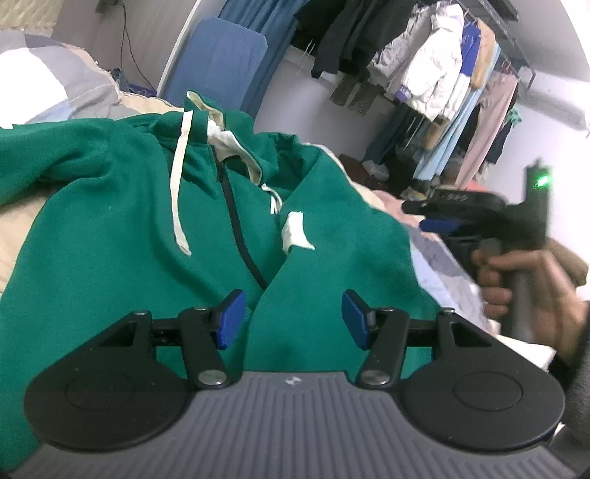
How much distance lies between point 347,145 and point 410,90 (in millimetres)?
1280

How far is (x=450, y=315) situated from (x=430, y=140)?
1787 mm

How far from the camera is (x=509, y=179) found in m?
1.879

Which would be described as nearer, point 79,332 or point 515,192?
point 79,332

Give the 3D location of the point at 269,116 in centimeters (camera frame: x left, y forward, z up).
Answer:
(23.1, 224.3, 101.5)

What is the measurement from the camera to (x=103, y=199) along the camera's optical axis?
0.232m

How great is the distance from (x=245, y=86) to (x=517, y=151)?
7.617ft

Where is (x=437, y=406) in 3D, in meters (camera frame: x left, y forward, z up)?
(-0.033, 0.049, -0.041)

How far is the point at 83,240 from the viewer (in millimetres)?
189

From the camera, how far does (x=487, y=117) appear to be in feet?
4.900

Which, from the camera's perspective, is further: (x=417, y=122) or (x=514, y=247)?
(x=417, y=122)

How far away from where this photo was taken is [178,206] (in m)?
0.316

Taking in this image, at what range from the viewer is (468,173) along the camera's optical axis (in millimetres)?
1616

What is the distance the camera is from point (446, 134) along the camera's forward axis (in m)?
1.499

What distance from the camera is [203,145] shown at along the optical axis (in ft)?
1.330

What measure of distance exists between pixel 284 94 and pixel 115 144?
2.173 meters

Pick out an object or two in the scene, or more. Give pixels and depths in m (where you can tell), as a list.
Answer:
- zipper (236,221)
- green hoodie (122,221): 0.228 m
- clothes rack (460,84): 1.179 m

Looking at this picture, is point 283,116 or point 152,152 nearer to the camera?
point 152,152
